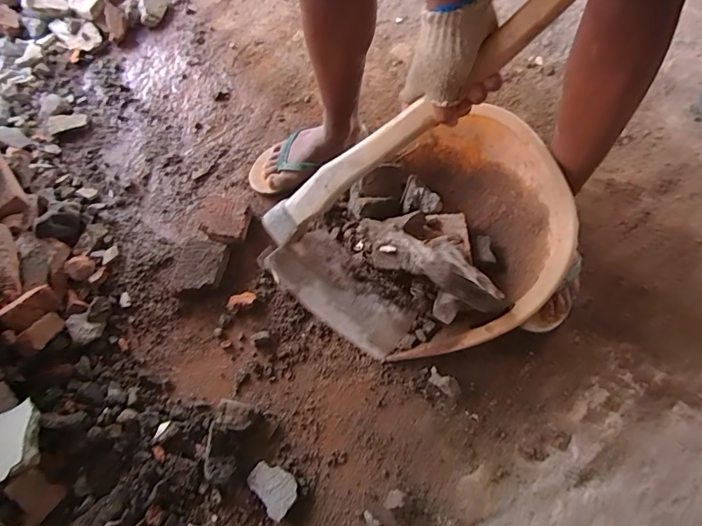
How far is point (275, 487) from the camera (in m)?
0.70
